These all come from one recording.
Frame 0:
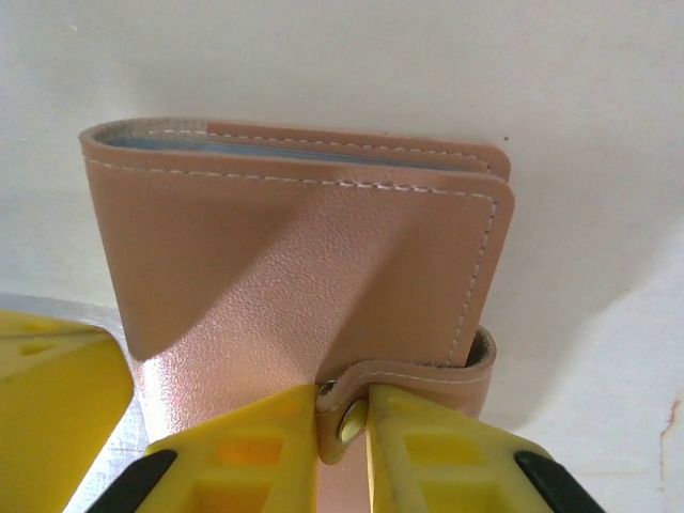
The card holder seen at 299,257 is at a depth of 74 mm.
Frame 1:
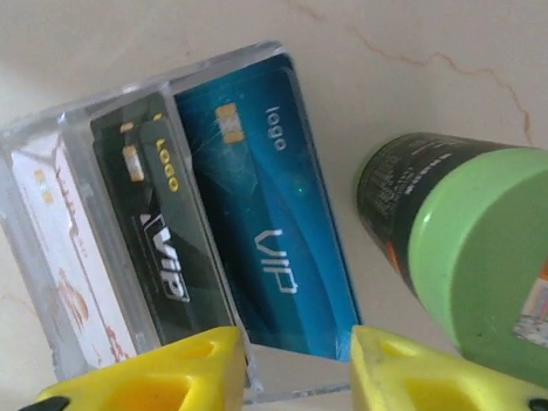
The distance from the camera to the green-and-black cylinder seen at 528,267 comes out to 84 mm.
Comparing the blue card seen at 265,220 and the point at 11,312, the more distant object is the point at 11,312.
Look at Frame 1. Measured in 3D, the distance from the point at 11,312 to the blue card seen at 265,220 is 134 mm.
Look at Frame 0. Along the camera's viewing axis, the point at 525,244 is 88 mm out.
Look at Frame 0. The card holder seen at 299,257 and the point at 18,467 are 55 mm apart.
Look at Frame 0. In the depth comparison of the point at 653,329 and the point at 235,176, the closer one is the point at 235,176.
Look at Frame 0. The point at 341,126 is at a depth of 80 mm.
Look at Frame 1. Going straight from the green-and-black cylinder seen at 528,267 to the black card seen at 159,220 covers 104 mm.
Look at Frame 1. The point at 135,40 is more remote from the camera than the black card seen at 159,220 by 30 mm.
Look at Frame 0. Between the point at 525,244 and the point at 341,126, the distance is 45 mm.
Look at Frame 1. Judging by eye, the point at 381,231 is 140 mm from the camera.
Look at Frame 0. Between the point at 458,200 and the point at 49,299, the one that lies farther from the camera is the point at 49,299.
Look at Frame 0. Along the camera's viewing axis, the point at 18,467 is 65 mm out.
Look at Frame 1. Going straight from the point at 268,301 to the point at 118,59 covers 110 mm.
